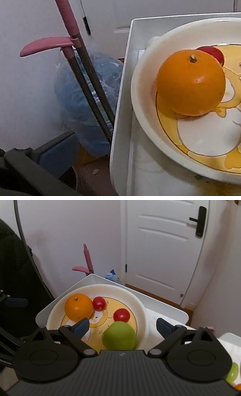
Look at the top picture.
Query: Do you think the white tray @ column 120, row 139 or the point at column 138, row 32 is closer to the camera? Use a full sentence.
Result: Comparing the white tray @ column 120, row 139 with the point at column 138, row 32, the nearer to the camera is the white tray @ column 120, row 139.
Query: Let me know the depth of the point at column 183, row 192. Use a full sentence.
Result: Seen from the camera, the point at column 183, row 192 lies at a depth of 189mm.
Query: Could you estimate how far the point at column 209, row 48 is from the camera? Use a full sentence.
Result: The point at column 209, row 48 lies at roughly 250mm from the camera.
